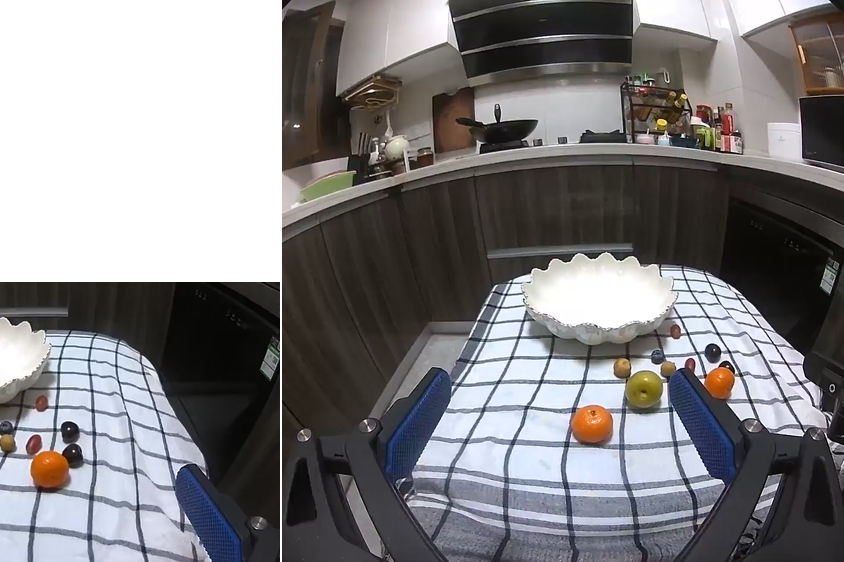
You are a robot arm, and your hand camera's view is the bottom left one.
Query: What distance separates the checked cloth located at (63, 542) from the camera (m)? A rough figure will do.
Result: 0.25 m
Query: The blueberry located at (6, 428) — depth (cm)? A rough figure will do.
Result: 34 cm
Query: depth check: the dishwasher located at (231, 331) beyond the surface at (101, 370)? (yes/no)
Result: yes
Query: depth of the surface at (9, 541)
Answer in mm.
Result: 234 mm
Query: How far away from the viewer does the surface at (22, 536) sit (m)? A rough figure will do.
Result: 0.24 m
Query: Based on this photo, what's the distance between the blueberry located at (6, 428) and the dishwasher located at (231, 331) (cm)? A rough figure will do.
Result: 57 cm
